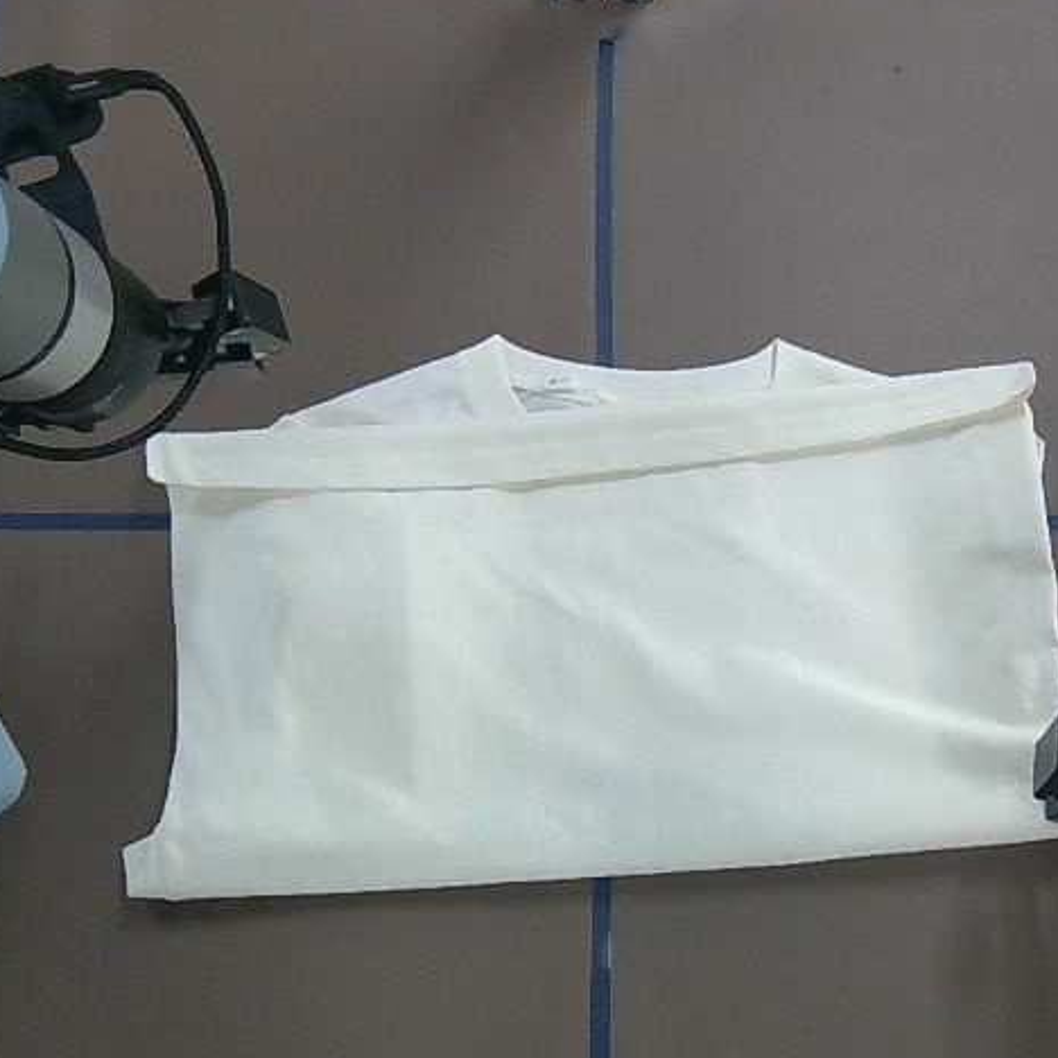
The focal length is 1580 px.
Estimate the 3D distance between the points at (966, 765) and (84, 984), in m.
0.465
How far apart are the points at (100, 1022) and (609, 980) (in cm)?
25.7
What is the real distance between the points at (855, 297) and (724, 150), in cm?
13.2
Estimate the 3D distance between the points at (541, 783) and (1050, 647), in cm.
28.5
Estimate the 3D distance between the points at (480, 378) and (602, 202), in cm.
14.9
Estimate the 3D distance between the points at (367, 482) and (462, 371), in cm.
9.4
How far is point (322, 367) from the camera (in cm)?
93.4
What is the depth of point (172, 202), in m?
0.977
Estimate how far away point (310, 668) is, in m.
0.847
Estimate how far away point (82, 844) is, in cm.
82.8
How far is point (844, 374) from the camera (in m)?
0.924
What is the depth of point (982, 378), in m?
0.909
